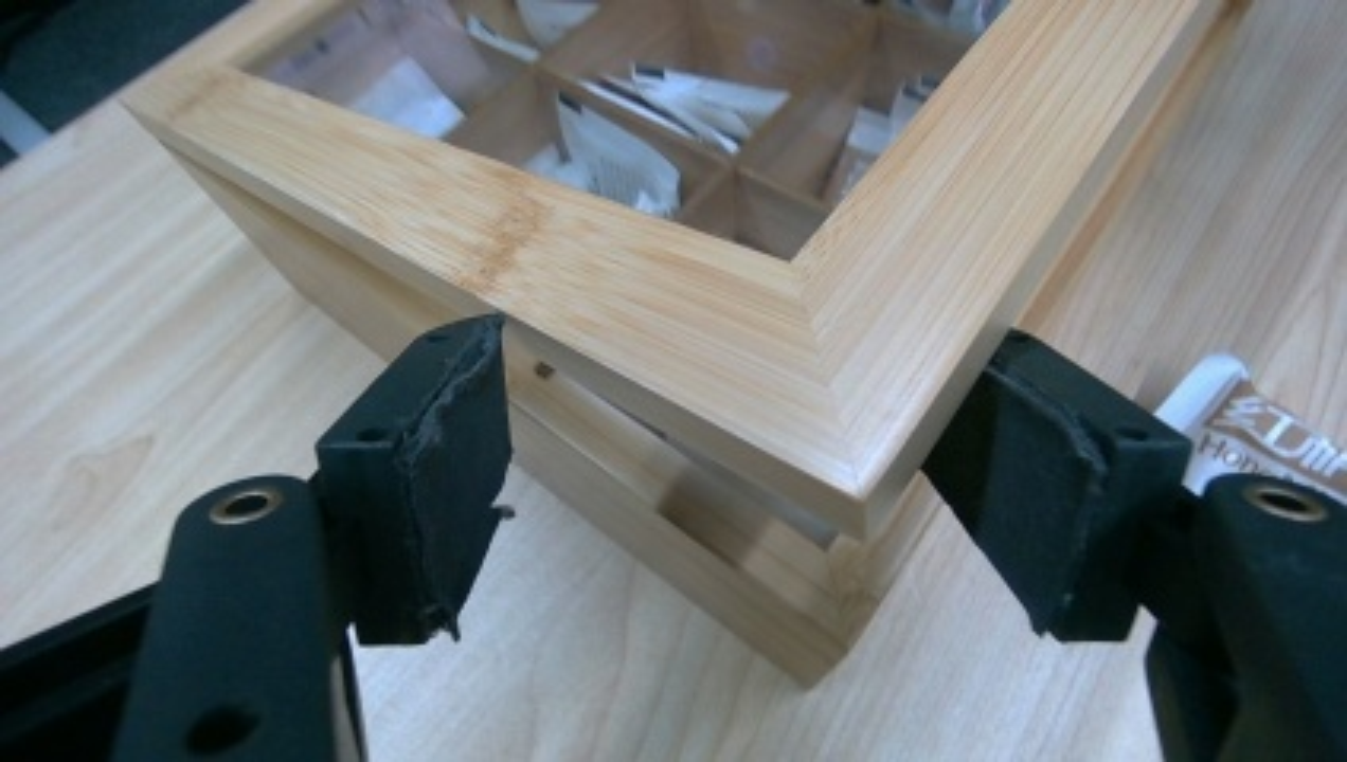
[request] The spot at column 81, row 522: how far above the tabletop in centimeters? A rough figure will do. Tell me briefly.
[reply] Its height is 0 cm.
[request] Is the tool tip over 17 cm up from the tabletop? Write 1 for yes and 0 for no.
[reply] 0
